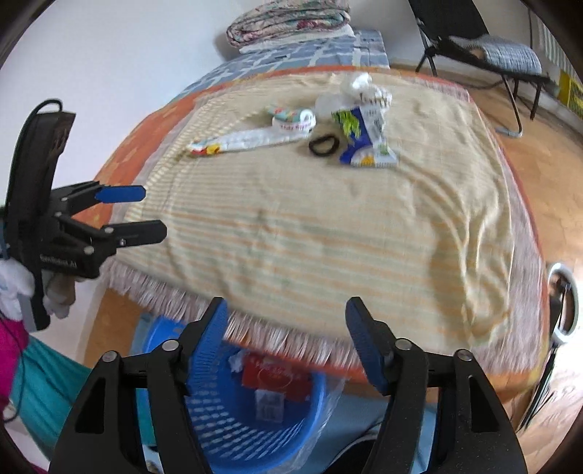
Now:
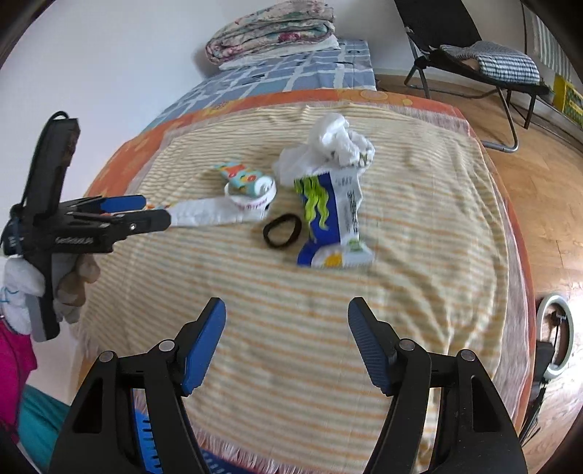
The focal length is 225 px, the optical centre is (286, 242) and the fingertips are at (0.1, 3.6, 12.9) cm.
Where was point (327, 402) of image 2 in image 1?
[377, 265]
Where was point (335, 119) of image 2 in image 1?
[360, 74]
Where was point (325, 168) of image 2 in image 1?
[355, 105]
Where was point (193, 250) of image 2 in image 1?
[244, 164]
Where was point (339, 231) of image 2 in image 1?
[370, 140]
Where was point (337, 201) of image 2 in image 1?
[366, 125]
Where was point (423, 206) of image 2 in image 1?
[432, 136]
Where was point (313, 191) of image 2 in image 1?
[347, 120]
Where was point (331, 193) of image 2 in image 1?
[361, 120]
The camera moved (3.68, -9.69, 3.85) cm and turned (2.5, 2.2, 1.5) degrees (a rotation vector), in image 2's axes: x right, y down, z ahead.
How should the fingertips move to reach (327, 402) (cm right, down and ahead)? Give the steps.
Match in image 1: (377, 265)
Lens distortion: too large to triangulate
Estimated depth: about 13.6 cm
Right of the camera: about 3.1 cm
Down from the camera: about 12.1 cm
From the fingertips = (right, down, depth) - fingertips = (3.1, 12.1, 13.6) - (0.1, 3.6, 12.9) = (3.0, 8.5, 0.7) cm
Between the fingers? no
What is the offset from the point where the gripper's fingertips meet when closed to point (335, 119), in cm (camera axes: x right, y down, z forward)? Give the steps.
Match in image 1: (360, 74)
Lens distortion: too large to triangulate
Estimated depth: about 21.4 cm
Right of the camera: about 5.2 cm
Down from the camera: about -13.3 cm
From the fingertips = (right, down, depth) - fingertips = (5.2, -13.3, 21.4) - (0.1, 3.6, 12.9) = (5.1, -16.9, 8.5) cm
Between the fingers? no
